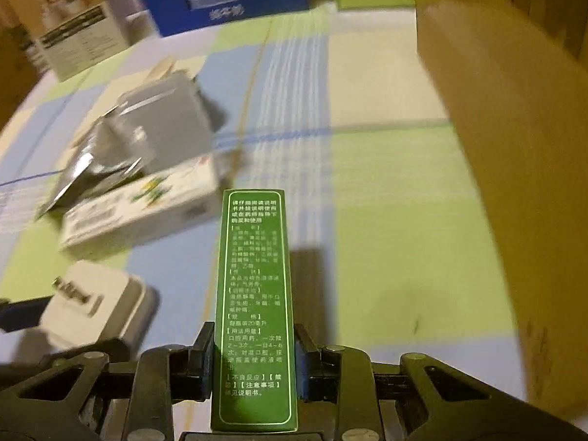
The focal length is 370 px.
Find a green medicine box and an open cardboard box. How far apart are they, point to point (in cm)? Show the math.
Green medicine box: at (255, 298), depth ~ 11.8 cm
Open cardboard box: at (547, 151), depth ~ 10.5 cm
Offset across the image ~ 12.7 cm
Depth offset = 11.8 - 10.5 = 1.3 cm
Distance = sqrt(offset across the image**2 + depth offset**2) = sqrt(12.7**2 + 1.3**2) = 12.8 cm
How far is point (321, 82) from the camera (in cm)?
30.8
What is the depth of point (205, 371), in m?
0.099
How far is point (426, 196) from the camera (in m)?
0.216
